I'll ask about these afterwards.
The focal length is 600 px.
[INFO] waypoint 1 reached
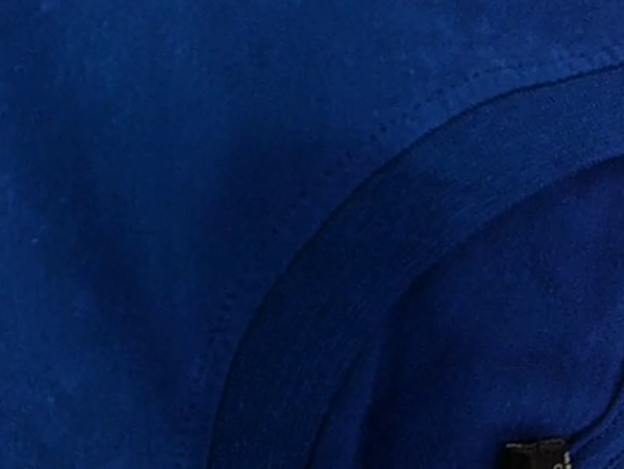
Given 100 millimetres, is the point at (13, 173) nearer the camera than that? Yes
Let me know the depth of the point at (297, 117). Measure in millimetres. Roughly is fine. 88 millimetres
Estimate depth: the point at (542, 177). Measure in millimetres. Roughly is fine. 90 millimetres
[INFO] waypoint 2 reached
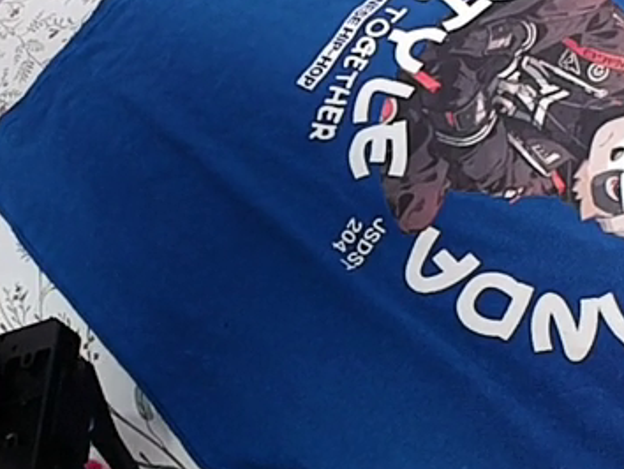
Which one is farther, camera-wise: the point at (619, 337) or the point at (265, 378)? The point at (265, 378)
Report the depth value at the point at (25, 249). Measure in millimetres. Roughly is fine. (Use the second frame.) 353 millimetres
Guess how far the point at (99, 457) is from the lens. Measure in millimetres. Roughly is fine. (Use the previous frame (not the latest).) 86 millimetres
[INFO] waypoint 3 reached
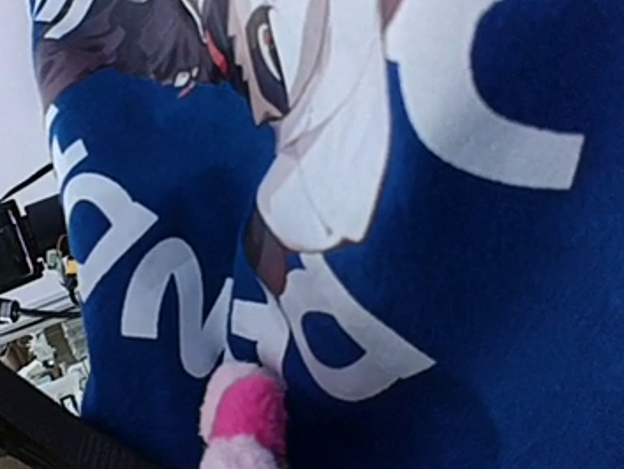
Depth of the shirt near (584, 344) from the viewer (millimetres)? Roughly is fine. 63 millimetres
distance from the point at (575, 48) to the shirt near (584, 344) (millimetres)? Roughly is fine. 32 millimetres
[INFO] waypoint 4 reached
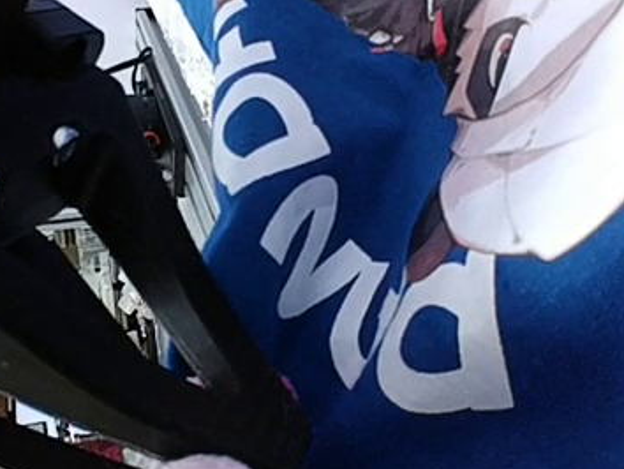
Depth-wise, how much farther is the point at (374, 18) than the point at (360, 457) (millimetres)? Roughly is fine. 63 millimetres
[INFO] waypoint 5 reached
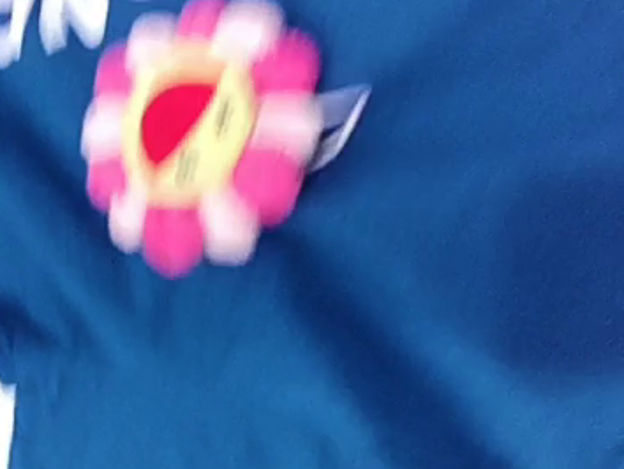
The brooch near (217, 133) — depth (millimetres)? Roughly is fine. 149 millimetres
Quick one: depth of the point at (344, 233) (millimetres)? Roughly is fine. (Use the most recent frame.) 154 millimetres
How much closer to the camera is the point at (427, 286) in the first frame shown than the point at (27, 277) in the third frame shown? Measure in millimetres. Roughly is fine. 433 millimetres
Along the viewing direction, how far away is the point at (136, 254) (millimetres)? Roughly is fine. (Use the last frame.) 177 millimetres
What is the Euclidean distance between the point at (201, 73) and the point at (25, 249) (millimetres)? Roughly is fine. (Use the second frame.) 159 millimetres
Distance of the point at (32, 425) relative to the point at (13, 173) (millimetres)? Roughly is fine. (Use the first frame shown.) 40 millimetres
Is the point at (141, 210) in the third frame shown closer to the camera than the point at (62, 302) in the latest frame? Yes
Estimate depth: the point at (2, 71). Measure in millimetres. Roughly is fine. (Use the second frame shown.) 474 millimetres
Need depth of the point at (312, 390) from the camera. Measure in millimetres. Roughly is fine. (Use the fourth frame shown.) 119 millimetres
